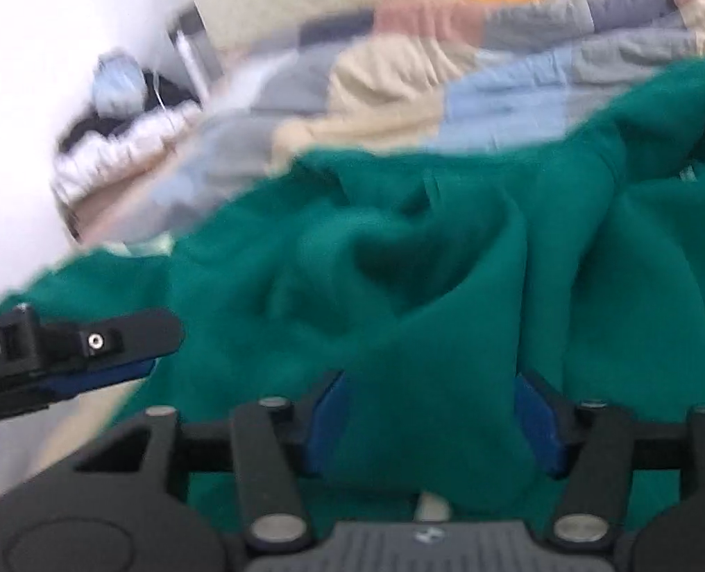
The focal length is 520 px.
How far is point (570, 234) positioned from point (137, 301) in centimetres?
42.6

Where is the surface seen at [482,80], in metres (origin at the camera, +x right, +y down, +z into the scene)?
(0.163, -0.267, 0.620)

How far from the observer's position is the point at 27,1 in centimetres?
116.3

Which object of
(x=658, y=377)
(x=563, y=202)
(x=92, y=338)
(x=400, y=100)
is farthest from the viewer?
(x=400, y=100)

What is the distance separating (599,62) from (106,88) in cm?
126.0

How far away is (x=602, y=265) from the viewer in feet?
0.840

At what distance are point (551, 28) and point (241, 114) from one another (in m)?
0.543

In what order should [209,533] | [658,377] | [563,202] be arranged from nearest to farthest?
1. [209,533]
2. [658,377]
3. [563,202]

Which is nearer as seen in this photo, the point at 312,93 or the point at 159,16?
the point at 312,93

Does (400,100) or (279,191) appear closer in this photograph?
(279,191)

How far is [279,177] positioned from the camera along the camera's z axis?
0.581 m

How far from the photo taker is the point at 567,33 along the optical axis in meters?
0.565

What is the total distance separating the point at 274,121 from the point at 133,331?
64.5 cm

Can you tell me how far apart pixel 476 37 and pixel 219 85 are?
24.46 inches

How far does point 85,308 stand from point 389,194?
0.386 meters

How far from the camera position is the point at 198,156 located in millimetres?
896

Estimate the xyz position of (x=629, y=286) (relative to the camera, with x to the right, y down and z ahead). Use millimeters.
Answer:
(141, 1, 239)

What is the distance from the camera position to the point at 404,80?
72.8 centimetres

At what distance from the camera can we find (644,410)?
0.622 ft

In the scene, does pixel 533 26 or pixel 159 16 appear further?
pixel 159 16

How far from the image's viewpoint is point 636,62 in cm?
52.1

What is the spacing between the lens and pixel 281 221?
1.752ft

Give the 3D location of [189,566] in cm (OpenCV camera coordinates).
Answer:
(-2.0, 3.2, 5.1)
